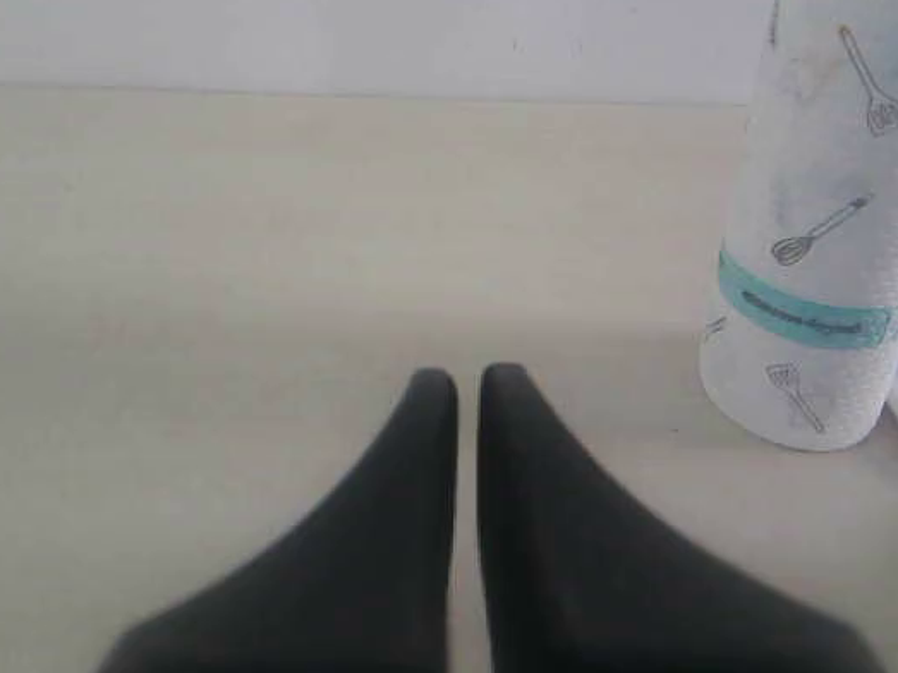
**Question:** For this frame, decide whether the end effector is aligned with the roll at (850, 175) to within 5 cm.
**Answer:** No

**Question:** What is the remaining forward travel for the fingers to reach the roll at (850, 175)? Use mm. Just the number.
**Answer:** 191

